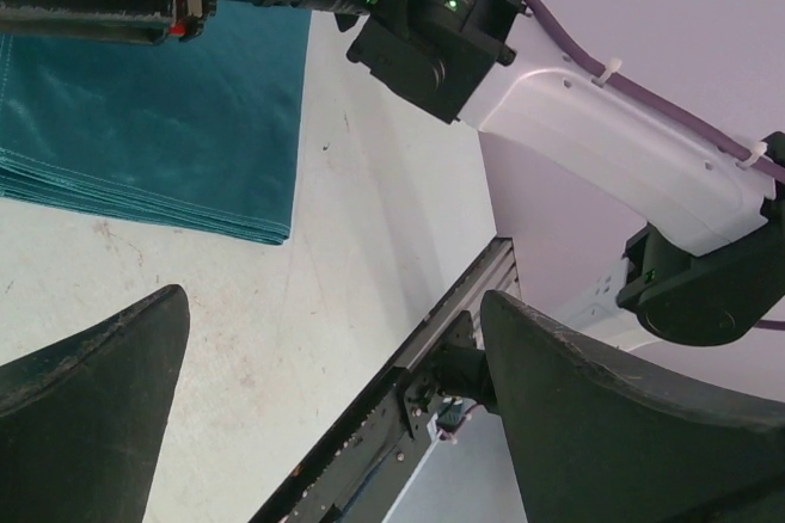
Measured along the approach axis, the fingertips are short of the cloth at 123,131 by 189 mm.
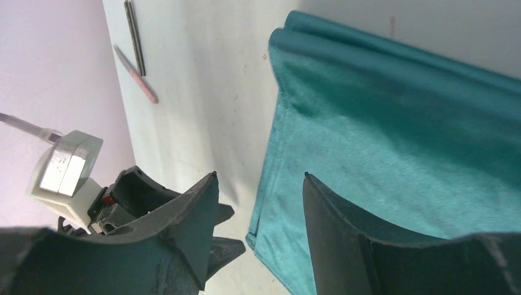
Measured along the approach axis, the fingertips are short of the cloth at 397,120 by 23 mm.
